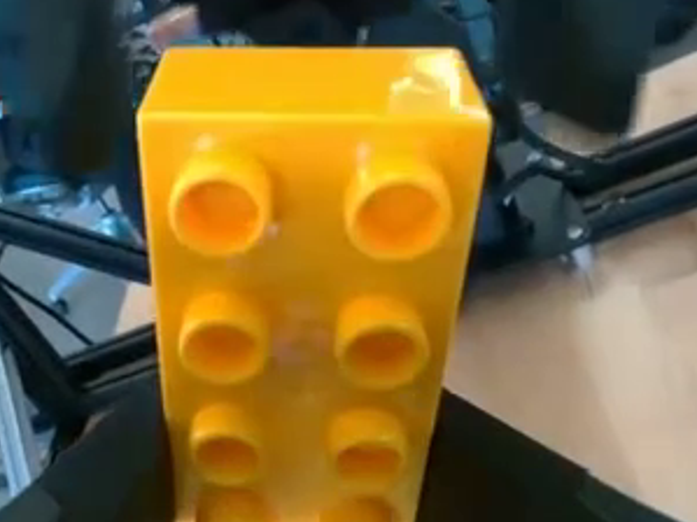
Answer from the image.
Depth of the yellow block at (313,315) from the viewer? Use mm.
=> around 78 mm
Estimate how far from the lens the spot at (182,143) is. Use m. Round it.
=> around 0.07 m
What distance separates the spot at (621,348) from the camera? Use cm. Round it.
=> around 44 cm
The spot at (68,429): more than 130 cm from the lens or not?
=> no
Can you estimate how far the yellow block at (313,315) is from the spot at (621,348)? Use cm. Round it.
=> around 40 cm
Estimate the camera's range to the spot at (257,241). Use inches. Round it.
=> around 3 in
